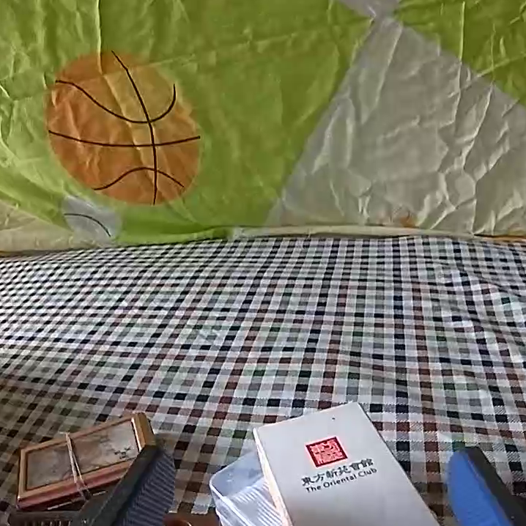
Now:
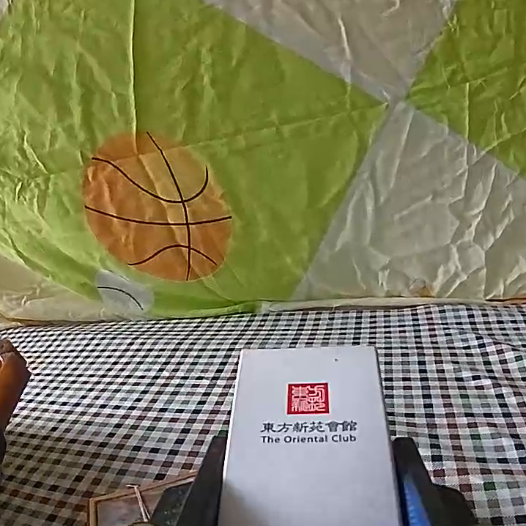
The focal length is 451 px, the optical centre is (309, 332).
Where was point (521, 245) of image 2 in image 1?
[517, 178]
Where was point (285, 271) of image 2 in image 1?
[257, 193]
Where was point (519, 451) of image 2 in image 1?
[496, 407]
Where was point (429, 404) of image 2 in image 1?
[401, 345]
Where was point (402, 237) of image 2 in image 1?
[385, 161]
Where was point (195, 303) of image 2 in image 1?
[163, 228]
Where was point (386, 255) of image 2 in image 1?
[367, 179]
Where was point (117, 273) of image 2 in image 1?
[83, 199]
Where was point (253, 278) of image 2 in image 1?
[224, 201]
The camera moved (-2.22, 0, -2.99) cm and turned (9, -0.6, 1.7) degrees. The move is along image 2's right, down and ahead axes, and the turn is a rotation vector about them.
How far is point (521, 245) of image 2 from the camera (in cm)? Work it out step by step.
Same point in image 1: (517, 178)
Lens distortion: too large to triangulate
Depth by eye ≈ 42.4 cm
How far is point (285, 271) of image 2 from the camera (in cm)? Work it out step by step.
Same point in image 1: (257, 193)
Lens distortion: too large to triangulate
Depth by eye ≈ 45.0 cm
